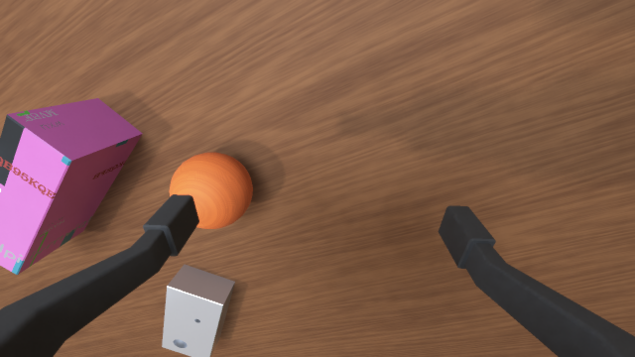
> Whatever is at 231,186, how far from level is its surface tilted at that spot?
62°
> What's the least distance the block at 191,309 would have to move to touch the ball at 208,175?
9.8cm
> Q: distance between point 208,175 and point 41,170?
10.4cm
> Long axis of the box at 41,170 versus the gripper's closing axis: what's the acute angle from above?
48°
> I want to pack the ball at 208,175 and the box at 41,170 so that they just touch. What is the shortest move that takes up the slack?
4.8cm
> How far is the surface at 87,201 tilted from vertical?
0°
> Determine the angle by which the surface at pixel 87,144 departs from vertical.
0°
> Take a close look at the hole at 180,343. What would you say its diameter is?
1.6cm
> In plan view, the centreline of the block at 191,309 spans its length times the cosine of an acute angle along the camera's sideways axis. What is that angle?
71°
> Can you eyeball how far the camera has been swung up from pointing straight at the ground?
27°
